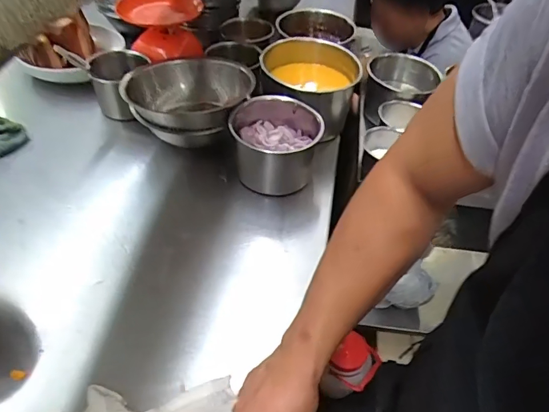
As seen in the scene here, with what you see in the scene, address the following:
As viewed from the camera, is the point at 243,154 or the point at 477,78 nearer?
the point at 477,78

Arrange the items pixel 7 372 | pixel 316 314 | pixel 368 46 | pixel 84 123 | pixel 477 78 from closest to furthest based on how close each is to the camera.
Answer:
pixel 477 78
pixel 316 314
pixel 7 372
pixel 84 123
pixel 368 46

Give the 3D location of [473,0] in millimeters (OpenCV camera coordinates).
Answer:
(854, -869, 1899)

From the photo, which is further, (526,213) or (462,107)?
(462,107)

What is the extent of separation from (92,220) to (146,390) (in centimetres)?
32.3

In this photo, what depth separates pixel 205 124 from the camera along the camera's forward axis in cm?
77.0

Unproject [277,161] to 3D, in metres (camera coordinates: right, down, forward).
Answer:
(0.008, -0.076, 0.783)

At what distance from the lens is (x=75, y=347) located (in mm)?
570

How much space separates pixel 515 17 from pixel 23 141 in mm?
877

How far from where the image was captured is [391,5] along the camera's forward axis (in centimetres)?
123.6

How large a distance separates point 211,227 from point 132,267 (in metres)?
0.136

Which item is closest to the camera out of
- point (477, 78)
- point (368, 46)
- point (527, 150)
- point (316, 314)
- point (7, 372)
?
point (527, 150)

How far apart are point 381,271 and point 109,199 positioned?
529mm

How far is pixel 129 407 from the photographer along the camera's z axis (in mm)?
500

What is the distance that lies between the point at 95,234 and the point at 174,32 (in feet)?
1.549

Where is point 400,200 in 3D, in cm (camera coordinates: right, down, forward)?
(11.3, -0.3, 38.1)

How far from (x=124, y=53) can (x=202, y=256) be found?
1.712 feet

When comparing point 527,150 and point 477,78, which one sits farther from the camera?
point 477,78

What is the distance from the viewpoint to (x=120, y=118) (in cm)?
93.4

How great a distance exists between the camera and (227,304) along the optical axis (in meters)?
0.620

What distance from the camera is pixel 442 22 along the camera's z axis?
4.096ft

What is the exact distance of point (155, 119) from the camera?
770 millimetres

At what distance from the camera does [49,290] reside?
0.640 metres
